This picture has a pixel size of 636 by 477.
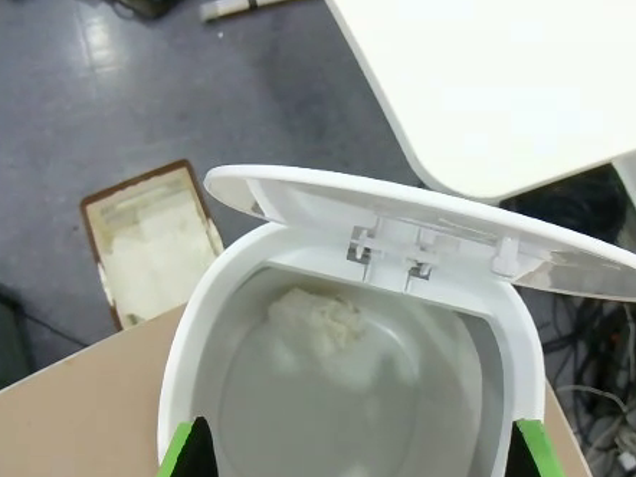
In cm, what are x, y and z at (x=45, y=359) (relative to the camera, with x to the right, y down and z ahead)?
(-63.9, 26.5, 107.9)

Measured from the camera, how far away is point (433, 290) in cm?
18.8

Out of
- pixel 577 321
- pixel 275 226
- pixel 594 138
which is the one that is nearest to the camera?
pixel 275 226

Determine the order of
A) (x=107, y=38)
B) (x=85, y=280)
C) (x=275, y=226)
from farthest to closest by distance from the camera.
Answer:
(x=107, y=38)
(x=85, y=280)
(x=275, y=226)

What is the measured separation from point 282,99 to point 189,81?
26.3 centimetres

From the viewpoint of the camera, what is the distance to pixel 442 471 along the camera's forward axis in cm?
22.6

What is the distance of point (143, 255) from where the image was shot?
105.5cm

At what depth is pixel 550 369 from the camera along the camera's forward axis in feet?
3.866

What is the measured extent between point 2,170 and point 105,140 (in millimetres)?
305

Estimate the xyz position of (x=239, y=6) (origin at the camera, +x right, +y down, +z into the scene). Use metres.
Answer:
(-0.239, -0.679, 1.420)

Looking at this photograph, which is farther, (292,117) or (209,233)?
(292,117)

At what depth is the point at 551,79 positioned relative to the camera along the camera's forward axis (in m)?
0.400

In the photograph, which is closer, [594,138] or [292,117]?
[594,138]

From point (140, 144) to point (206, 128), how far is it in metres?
0.176

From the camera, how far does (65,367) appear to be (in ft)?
0.927

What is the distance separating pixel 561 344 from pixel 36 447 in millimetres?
1233

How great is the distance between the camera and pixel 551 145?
37.6 cm

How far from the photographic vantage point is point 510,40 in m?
0.408

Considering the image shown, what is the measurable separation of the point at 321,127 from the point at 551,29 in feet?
3.120

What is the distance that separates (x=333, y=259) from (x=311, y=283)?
0.085 m

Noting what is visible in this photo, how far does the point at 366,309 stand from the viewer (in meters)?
0.285

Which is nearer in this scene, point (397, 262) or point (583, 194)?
point (397, 262)

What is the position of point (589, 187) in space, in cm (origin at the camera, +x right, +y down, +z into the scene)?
(71.2, -14.8, 125.2)
